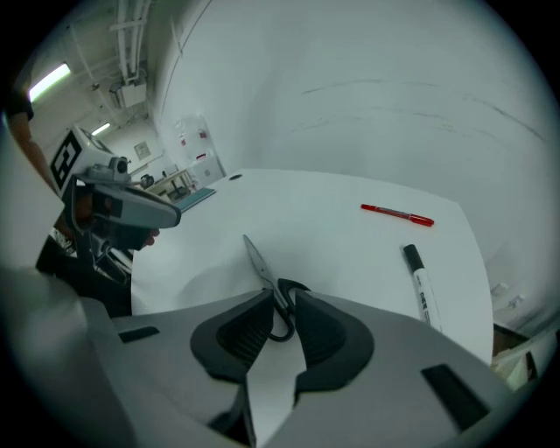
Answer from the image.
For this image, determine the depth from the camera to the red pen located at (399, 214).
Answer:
19.4 centimetres or so.
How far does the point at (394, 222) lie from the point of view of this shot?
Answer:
Its depth is about 19.0 centimetres.
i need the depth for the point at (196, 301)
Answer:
That's 15.4 centimetres.
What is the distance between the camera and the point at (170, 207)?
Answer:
Looks like 11.6 centimetres.
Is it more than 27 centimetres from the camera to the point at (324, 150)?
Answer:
yes
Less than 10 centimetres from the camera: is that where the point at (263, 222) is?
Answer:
no
